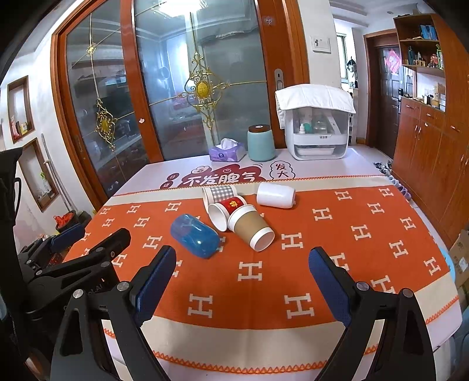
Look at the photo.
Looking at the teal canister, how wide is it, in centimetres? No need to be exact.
Around 11 centimetres across.
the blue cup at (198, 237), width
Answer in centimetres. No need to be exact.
Approximately 7 centimetres.
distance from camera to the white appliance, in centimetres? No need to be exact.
Its depth is about 60 centimetres.
